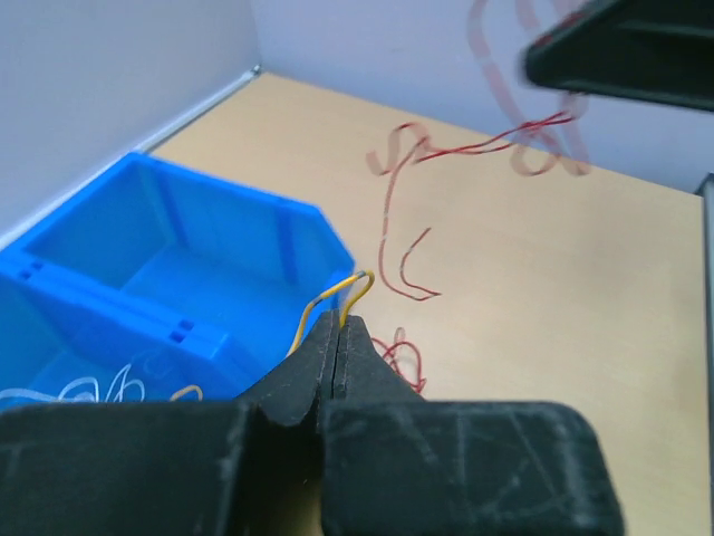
**Depth-wise, which is further back, the point at (x=615, y=134) or the point at (x=396, y=381)?**
point at (x=615, y=134)

**Depth-wise, which is further back, the point at (x=636, y=398) or the point at (x=351, y=229)?**
point at (x=351, y=229)

**Depth-wise, which is further back, the point at (x=620, y=50) or the point at (x=58, y=103)?**
point at (x=58, y=103)

**How far does the point at (x=628, y=486) lie from the point of view of this shot? [inches]**
13.5

**Estimate the true distance between the point at (x=636, y=398) and the point at (x=396, y=381). [inches]**
15.7

